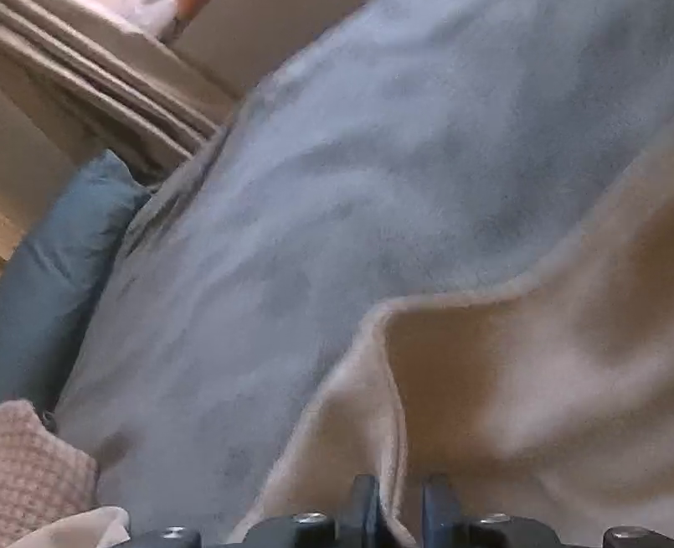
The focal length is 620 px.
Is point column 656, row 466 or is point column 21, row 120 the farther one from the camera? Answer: point column 21, row 120
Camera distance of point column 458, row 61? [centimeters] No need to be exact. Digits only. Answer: 39
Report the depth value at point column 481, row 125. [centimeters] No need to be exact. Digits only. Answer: 32
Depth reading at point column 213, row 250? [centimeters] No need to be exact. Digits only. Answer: 56
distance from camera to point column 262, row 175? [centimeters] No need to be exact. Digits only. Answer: 57
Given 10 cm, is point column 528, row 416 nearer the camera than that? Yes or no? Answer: no
